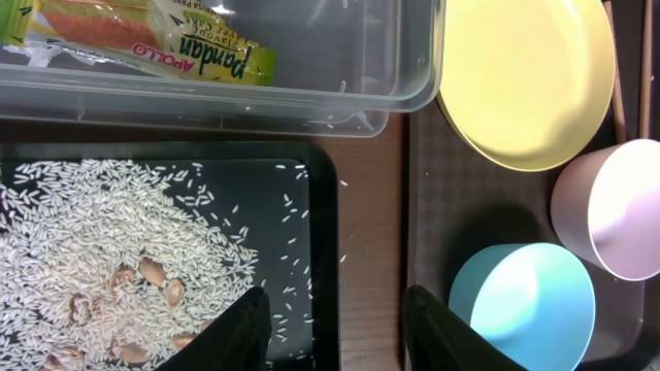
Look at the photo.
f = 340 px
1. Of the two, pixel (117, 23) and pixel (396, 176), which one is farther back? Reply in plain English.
Pixel (396, 176) sits farther back.
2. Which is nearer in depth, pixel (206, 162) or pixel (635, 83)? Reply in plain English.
Pixel (206, 162) is nearer the lens.
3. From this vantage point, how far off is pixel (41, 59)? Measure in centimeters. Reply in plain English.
Somewhere near 16.7 centimetres.
